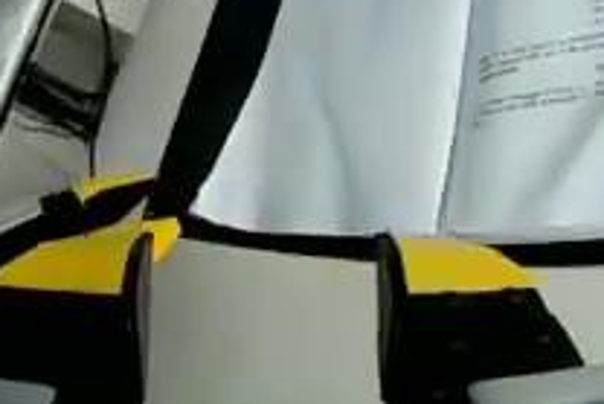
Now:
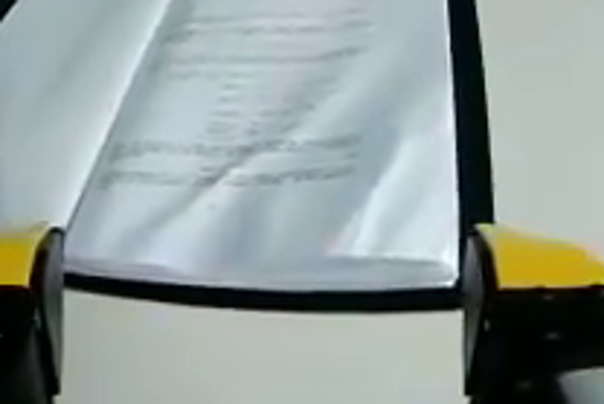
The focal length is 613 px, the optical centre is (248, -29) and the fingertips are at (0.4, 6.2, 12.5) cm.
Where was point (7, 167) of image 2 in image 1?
[354, 120]
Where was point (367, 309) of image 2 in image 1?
out of view
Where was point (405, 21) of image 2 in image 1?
out of view
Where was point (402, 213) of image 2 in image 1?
out of view
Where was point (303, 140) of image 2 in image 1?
out of view
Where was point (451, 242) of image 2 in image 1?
out of view
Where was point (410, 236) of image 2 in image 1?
out of view
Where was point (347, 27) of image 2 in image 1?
out of view
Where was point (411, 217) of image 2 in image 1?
out of view
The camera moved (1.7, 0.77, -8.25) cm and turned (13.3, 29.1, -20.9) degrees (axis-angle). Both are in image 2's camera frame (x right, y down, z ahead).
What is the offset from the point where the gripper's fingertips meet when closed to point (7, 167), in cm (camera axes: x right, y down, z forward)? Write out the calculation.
Same point in image 1: (354, 120)
Lens distortion: too large to triangulate
Depth ≈ 33.2 cm
Right of the camera ≈ -14.4 cm
Down from the camera ≈ 11.6 cm
From the fingertips = (right, down, depth) − fingertips = (-14.4, 11.6, 33.2) − (0.4, 6.2, 12.5) = (-14.8, 5.4, 20.7) cm
Would the fingertips close on that exact spot? no
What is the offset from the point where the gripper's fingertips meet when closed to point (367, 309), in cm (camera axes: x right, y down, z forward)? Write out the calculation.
Same point in image 1: out of view, so can't triangulate
Depth ≈ 20.9 cm
Right of the camera ≈ 4.6 cm
Down from the camera ≈ 13.1 cm
From the fingertips = (right, down, depth) − fingertips = (4.6, 13.1, 20.9) − (0.4, 6.2, 12.5) = (4.2, 6.9, 8.4) cm
Would the fingertips close on that exact spot? no
